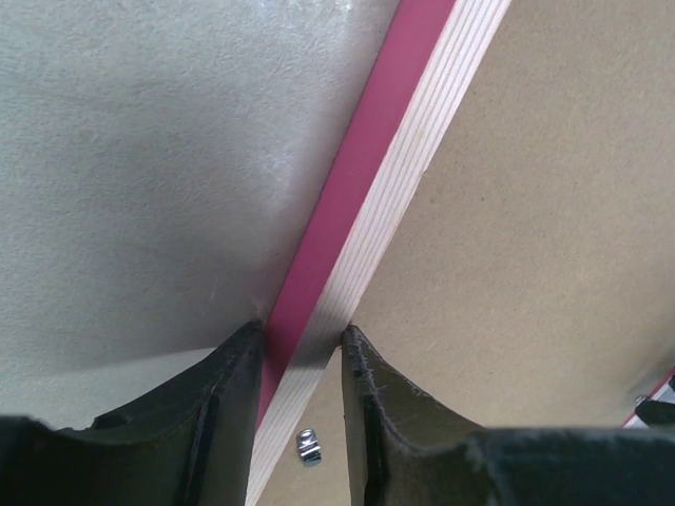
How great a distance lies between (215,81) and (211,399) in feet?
0.224

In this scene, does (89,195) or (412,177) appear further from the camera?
(412,177)

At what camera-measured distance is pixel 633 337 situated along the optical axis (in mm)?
296

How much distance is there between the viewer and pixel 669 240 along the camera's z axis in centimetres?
24.3

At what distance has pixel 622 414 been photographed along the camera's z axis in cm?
38.4

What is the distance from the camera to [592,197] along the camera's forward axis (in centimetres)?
19.2

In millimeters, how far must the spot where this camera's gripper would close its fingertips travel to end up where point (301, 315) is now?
14

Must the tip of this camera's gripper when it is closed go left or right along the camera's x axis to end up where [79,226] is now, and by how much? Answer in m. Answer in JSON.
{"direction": "left", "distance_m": 0.049}

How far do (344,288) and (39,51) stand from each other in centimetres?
9.1

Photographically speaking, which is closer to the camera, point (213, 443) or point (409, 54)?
point (213, 443)

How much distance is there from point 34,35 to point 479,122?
0.383 ft

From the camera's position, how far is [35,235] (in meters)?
0.102

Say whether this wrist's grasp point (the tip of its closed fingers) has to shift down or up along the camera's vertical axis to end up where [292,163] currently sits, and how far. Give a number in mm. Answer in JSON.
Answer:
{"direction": "up", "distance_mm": 49}

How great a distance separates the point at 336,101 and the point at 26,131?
7.0cm

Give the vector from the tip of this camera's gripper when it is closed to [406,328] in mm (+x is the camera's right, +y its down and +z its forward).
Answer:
(40, 5, 37)

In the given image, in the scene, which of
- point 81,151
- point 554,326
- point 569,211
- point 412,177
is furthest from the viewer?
point 554,326

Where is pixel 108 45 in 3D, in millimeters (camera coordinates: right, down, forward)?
(-46, -41, 88)

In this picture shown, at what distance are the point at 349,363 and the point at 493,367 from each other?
0.495ft

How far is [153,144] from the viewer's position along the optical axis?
0.337 ft

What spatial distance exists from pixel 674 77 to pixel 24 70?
20.3 centimetres

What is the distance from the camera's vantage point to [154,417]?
0.072 m

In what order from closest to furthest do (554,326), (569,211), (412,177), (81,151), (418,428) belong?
(418,428), (81,151), (412,177), (569,211), (554,326)

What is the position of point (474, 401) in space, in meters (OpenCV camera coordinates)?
(0.074, 0.081, 0.247)

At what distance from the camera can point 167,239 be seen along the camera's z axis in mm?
117

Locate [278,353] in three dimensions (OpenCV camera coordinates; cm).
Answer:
(-1.8, 3.2, 14.1)

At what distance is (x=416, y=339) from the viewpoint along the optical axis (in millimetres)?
192

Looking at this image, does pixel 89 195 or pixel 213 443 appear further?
pixel 89 195
